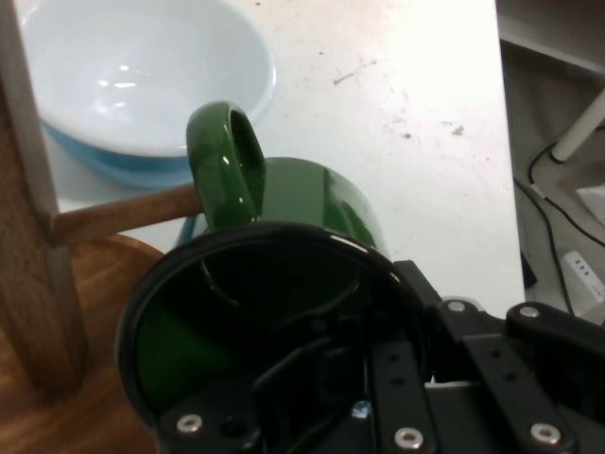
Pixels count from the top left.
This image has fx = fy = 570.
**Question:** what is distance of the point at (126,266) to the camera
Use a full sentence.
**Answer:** The z-distance from the camera to the point at (126,266) is 12.1 in.

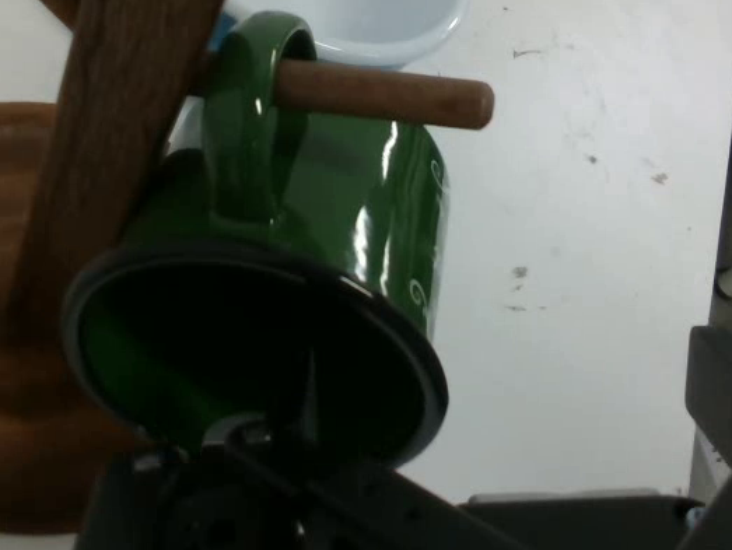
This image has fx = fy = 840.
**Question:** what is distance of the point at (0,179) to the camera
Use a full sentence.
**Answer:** The z-distance from the camera to the point at (0,179) is 10.9 in.

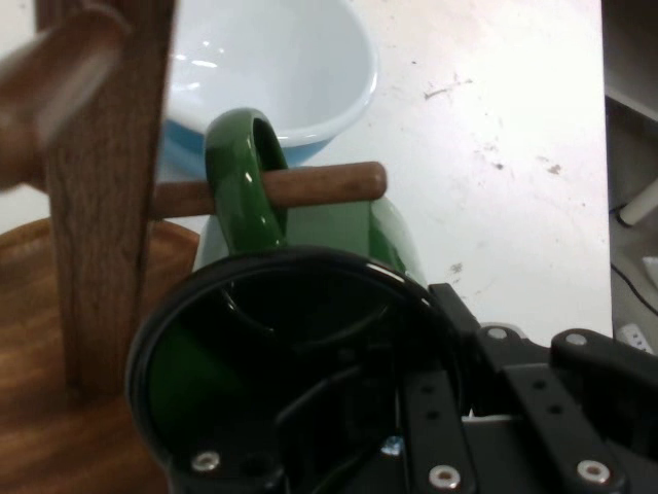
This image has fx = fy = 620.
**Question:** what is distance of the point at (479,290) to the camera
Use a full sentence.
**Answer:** The z-distance from the camera to the point at (479,290) is 14.3 in.

